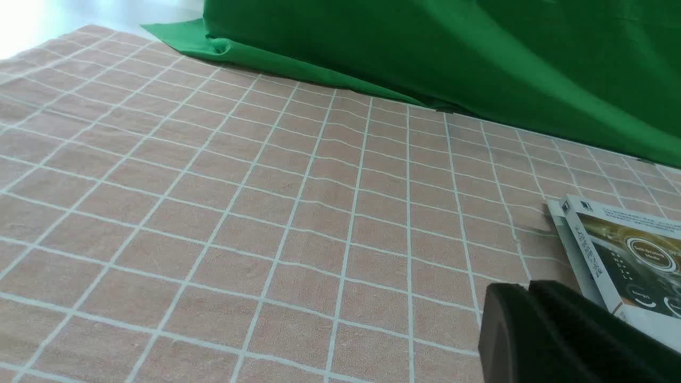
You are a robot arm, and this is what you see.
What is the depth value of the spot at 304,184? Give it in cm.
roughly 43.3 centimeters

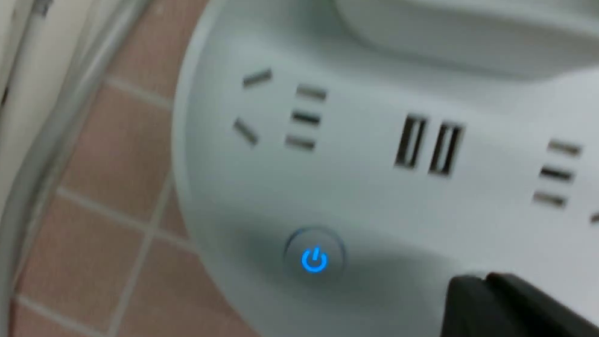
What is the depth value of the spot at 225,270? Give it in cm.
roughly 14.6 centimeters

